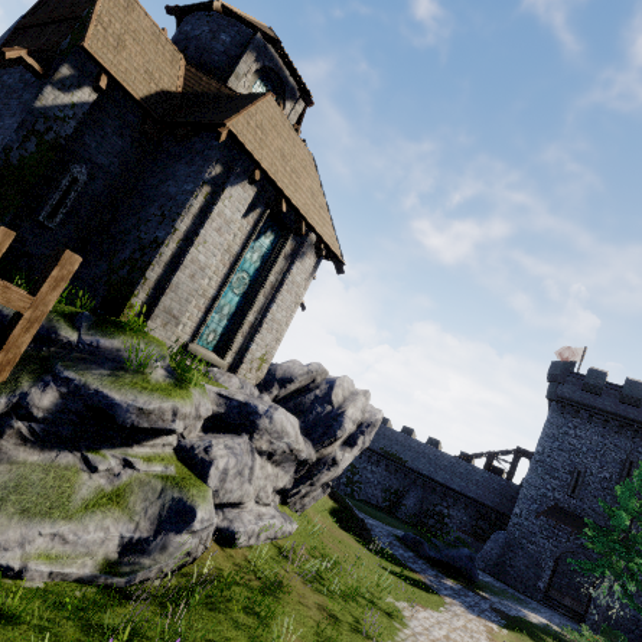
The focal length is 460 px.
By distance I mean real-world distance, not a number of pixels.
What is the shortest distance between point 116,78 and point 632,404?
36468mm

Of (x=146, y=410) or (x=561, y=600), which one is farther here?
(x=561, y=600)

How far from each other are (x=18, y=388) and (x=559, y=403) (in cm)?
3643

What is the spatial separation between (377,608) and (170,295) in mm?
10984

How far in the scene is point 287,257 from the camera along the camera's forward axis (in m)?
15.9

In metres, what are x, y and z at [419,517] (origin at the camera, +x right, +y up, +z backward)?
(8.73, -17.28, -40.12)

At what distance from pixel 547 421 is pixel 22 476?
35.8m

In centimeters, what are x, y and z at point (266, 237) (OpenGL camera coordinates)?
(-173, 271, -1509)

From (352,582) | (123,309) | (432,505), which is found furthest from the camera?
(432,505)

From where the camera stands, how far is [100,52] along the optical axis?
40.4 ft

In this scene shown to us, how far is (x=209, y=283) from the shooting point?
13597 mm

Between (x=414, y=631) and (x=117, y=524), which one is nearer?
(x=117, y=524)

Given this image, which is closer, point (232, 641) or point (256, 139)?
point (232, 641)

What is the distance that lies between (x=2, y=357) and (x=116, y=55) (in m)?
9.01

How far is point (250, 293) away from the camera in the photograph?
15089mm

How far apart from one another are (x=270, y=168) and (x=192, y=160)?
2195mm

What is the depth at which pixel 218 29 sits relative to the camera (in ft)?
55.8

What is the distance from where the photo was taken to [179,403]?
9724 millimetres

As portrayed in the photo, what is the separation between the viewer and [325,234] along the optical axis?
16.6 meters

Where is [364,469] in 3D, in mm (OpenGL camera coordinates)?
(4299, -14378, -44409)

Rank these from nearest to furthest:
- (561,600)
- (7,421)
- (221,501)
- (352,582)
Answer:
1. (7,421)
2. (221,501)
3. (352,582)
4. (561,600)

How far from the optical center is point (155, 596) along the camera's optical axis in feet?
28.6

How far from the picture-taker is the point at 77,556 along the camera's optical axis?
8.28m
